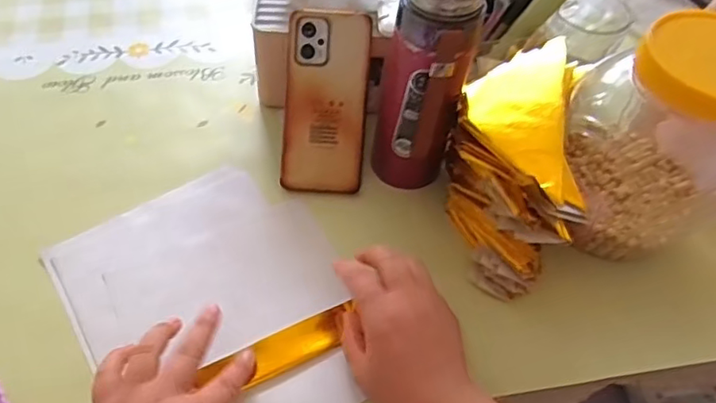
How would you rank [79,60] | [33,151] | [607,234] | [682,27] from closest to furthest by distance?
1. [682,27]
2. [607,234]
3. [33,151]
4. [79,60]

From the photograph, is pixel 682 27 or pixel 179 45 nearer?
pixel 682 27

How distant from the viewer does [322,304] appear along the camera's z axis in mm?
469

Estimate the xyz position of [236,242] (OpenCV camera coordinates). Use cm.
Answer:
(-10.8, 3.6, 49.5)

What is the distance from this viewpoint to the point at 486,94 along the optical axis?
0.52 metres

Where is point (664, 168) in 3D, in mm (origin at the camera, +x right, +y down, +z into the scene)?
(266, -28, 527)

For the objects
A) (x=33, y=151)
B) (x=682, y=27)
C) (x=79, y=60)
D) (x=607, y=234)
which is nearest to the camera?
(x=682, y=27)

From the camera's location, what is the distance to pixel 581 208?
1.401 feet

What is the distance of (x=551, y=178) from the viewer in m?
0.42

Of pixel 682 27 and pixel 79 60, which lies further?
pixel 79 60

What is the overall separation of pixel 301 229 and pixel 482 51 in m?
0.25

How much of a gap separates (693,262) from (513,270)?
0.17 meters

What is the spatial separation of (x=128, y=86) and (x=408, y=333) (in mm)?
417

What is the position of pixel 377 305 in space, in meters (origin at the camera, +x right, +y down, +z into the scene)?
(0.013, 0.074, 0.405)

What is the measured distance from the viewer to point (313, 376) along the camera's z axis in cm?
43.0

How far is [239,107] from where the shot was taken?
0.60 metres

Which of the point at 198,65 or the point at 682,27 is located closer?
the point at 682,27

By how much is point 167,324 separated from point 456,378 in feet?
0.69

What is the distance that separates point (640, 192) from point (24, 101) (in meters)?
0.61

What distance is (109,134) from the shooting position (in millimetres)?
562

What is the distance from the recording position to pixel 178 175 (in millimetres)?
554

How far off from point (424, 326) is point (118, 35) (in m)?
0.51

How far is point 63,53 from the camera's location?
0.63 m
